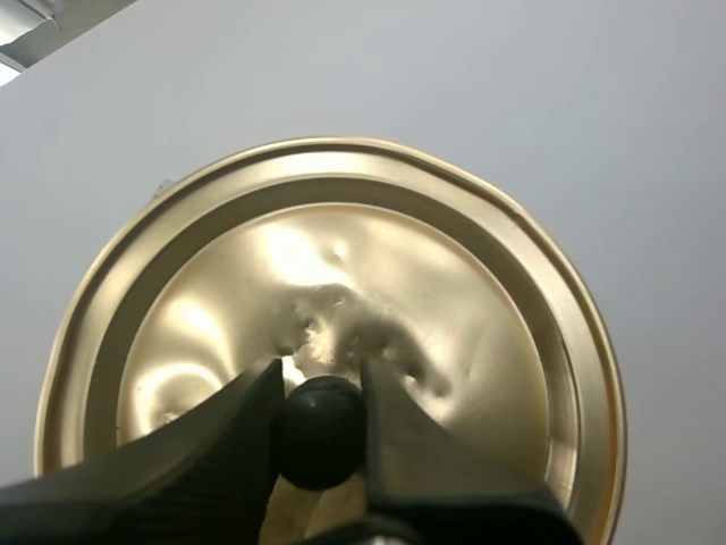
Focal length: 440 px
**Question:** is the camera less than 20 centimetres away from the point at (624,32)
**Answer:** No.

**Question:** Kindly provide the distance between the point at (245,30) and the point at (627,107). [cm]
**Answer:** 28.2 centimetres.

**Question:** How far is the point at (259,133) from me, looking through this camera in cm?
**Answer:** 31.3 centimetres.

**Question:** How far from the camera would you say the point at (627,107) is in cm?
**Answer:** 29.7 centimetres.

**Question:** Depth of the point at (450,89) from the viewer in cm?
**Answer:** 31.0 centimetres.

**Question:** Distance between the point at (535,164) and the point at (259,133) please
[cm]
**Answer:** 19.2 centimetres.

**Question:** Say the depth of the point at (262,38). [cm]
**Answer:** 33.1 centimetres.

